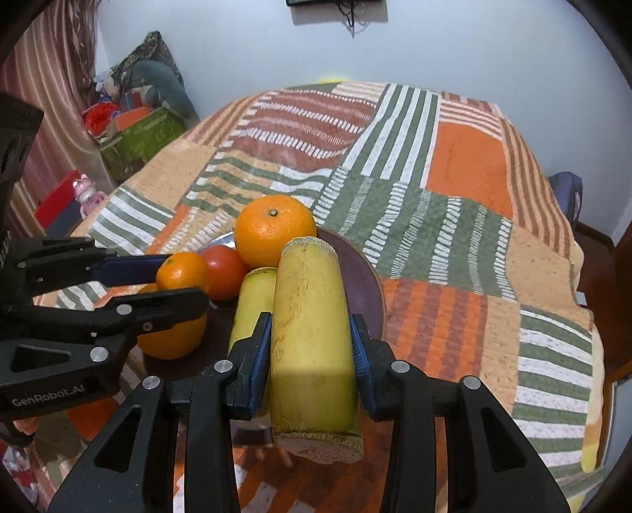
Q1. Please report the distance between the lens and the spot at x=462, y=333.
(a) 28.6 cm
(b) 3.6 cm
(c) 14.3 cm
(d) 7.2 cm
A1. (c)

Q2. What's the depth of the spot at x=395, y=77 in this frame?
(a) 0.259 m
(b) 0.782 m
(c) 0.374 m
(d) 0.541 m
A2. (b)

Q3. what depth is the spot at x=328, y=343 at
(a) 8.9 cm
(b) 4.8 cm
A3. (a)

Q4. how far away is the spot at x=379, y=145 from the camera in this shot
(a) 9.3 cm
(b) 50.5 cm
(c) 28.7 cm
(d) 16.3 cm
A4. (c)

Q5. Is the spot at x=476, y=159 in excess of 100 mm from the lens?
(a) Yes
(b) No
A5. (a)

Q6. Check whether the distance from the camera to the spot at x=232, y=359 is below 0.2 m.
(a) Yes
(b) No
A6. (a)

